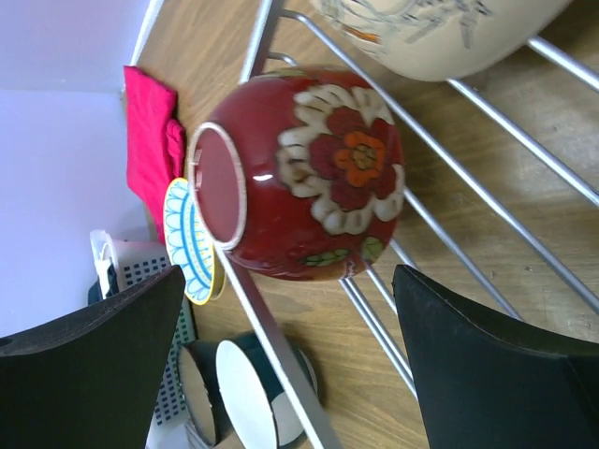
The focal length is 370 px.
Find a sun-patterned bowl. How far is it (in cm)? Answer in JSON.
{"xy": [190, 248], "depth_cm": 40.3}
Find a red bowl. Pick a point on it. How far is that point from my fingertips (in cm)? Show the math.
Where the fingertips would meet: at (286, 275), depth ≈ 14.9 cm
Red bowl: at (296, 172), depth ≈ 14.3 cm
Forward = object depth - fingertip depth = 14.3 - 14.9 = -0.6 cm
Right of the fingertips ≈ 0.4 cm
Down from the fingertips ≈ -4.1 cm
Total distance = sqrt(forward^2 + right^2 + down^2) = sqrt((-0.6)^2 + 0.4^2 + (-4.1)^2) = 4.2 cm
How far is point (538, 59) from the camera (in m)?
0.152
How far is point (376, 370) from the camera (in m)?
0.268
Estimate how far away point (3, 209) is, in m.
0.667
